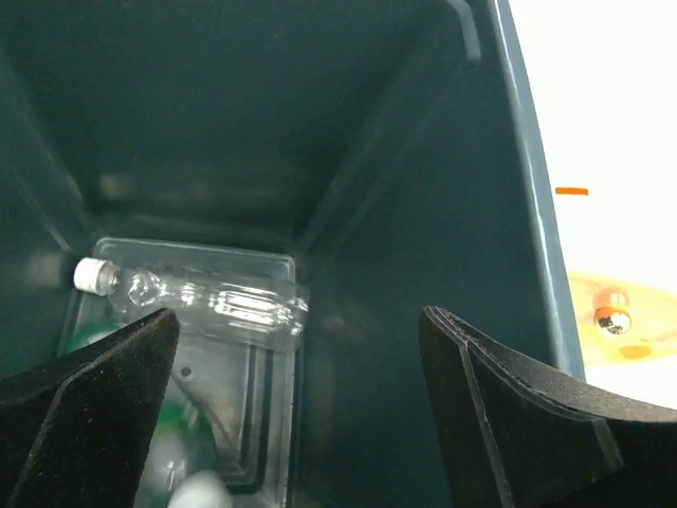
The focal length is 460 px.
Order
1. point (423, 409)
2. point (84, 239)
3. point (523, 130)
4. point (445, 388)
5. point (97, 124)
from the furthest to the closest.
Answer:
1. point (84, 239)
2. point (97, 124)
3. point (423, 409)
4. point (523, 130)
5. point (445, 388)

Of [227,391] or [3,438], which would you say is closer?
[3,438]

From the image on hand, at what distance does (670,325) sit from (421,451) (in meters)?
0.24

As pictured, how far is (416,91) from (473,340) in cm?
17.4

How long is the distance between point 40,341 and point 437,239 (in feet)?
1.05

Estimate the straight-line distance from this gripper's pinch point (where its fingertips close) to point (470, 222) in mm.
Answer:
93

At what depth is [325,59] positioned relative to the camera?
0.25 m

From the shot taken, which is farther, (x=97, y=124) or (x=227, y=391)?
(x=227, y=391)

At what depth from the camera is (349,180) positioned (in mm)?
336

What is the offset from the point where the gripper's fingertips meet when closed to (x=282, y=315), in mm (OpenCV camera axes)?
(-41, 40, 299)

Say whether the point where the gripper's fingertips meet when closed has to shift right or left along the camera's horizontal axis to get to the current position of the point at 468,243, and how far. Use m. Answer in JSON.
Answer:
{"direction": "right", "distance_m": 0.069}

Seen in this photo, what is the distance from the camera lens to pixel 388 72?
0.25 m

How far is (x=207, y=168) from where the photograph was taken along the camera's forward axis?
0.34 metres

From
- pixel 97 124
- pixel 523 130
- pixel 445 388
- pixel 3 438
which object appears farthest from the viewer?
pixel 97 124

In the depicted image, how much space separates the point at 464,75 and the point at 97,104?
0.22m

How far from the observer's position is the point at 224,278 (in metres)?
0.45

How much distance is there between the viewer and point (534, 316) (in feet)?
0.52

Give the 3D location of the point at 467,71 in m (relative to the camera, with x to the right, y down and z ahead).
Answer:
(0.058, -0.083, 0.211)

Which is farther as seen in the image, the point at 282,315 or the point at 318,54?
the point at 282,315

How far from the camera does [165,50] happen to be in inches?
9.51

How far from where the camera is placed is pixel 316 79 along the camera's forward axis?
26.2 centimetres

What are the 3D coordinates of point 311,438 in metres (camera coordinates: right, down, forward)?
(-0.023, 0.156, 0.385)

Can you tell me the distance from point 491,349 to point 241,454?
37.1 centimetres

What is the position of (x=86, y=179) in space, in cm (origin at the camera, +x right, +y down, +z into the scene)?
(-19.8, -5.9, 35.1)

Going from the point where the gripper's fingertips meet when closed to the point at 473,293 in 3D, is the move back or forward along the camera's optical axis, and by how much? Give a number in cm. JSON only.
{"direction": "forward", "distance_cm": 4.3}

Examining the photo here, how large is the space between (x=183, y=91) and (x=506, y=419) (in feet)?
0.84

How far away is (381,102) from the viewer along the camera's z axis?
27.2 cm
